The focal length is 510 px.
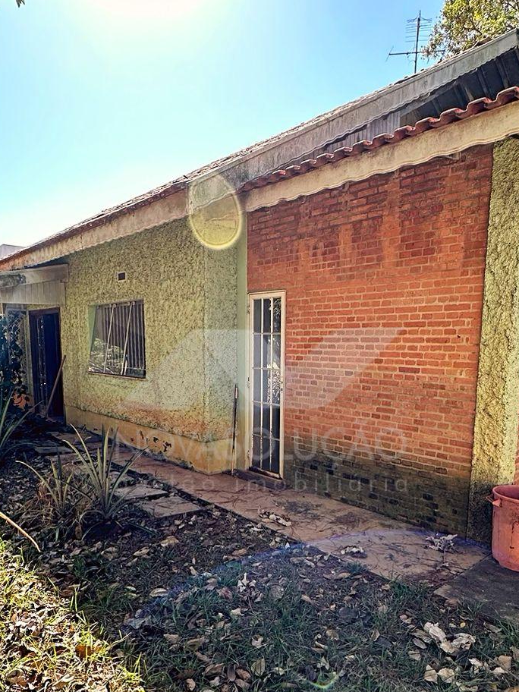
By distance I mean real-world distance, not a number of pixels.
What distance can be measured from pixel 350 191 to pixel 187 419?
4.33m

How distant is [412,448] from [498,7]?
15.6 meters

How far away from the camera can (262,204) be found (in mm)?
6960

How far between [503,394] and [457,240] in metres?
1.75

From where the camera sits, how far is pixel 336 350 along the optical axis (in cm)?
695

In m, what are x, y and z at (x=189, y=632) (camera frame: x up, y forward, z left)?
(-2.29, 3.79, 0.56)

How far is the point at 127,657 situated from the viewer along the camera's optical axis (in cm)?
349

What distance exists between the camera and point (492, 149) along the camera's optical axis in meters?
5.46

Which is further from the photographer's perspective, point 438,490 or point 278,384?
point 278,384

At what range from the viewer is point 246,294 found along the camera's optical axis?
27.5ft

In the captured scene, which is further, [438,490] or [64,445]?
[64,445]

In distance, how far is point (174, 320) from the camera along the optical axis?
872 cm

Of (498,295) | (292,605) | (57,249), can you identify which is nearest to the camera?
(292,605)

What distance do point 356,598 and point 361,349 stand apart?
3.26m

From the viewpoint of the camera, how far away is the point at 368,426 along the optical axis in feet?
21.4

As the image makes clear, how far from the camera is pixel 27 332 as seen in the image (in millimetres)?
13621

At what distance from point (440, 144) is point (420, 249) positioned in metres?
1.38

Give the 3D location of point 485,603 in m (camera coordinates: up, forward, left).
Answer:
(-2.22, 4.10, -1.95)

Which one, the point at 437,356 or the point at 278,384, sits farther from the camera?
the point at 278,384

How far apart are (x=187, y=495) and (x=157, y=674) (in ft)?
12.6

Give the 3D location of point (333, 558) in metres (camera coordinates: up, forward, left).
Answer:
(-2.22, 5.06, -0.77)

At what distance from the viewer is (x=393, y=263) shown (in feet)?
20.7

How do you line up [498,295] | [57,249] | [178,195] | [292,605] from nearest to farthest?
[292,605]
[498,295]
[178,195]
[57,249]
